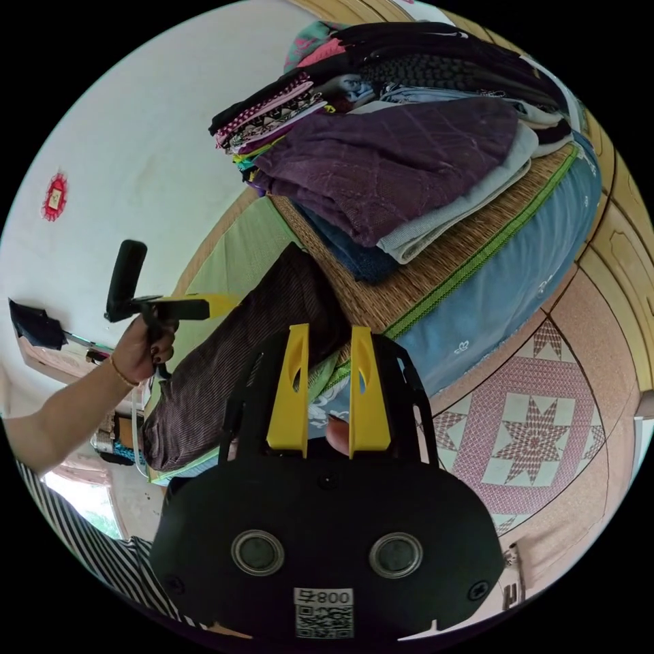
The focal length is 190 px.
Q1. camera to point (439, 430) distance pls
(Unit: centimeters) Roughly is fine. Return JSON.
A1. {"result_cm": 99}

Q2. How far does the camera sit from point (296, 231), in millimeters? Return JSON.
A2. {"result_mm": 597}

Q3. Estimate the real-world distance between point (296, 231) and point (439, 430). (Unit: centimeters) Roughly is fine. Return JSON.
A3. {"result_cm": 129}

